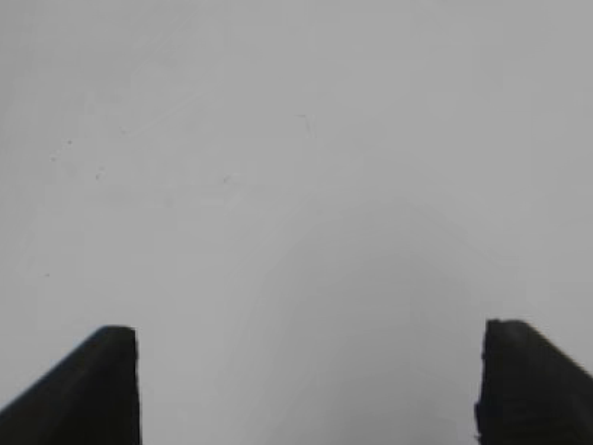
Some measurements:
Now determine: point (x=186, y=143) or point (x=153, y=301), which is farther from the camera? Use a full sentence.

Given point (x=186, y=143) and point (x=153, y=301), the farther one from the lens is point (x=186, y=143).

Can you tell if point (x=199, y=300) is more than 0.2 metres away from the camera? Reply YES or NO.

YES

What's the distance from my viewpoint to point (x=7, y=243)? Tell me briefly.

Looking through the camera, point (x=7, y=243) is about 0.425 metres away.

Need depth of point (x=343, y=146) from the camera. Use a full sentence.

The distance between the camera and point (x=343, y=146) comes out to 0.476 metres.

